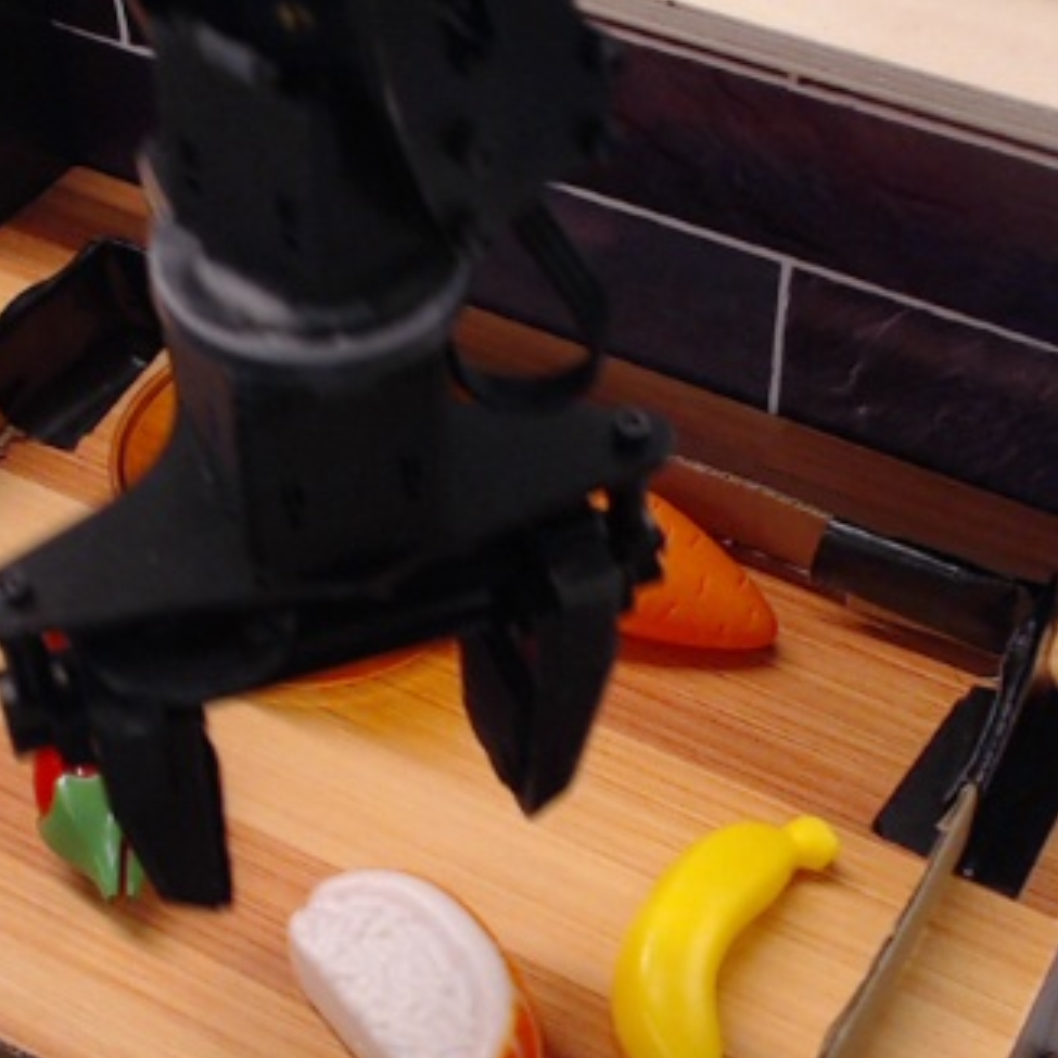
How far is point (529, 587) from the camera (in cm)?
29.4
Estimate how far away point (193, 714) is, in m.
0.275
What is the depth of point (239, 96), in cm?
22.0
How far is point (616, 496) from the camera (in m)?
0.297
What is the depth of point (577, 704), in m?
0.308
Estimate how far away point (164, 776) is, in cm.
28.1
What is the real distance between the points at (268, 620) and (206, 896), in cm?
4.9
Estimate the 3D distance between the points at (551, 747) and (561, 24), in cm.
12.5
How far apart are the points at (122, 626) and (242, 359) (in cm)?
5.8
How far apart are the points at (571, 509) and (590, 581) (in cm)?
1.2
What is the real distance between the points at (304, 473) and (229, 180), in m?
0.042
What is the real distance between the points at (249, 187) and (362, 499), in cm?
5.1
